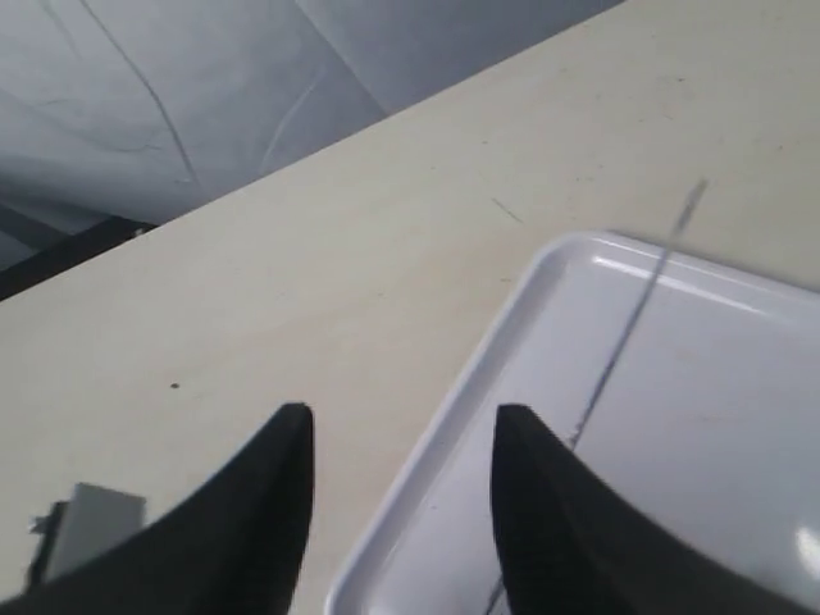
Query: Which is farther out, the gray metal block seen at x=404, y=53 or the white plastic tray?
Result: gray metal block
